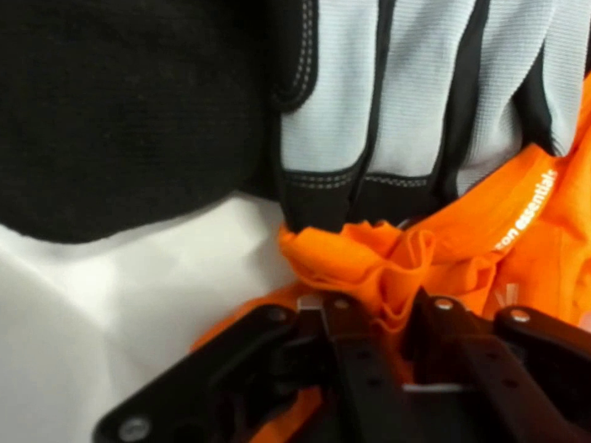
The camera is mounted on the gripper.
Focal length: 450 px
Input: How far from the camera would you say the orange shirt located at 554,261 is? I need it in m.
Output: 0.154m
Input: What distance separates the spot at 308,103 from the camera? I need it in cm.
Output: 11.9cm
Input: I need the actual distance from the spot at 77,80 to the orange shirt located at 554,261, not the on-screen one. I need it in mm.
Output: 157mm
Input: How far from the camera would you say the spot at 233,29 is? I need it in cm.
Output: 12.7cm
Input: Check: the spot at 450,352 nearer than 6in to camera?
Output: yes
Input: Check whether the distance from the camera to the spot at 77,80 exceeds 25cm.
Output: no
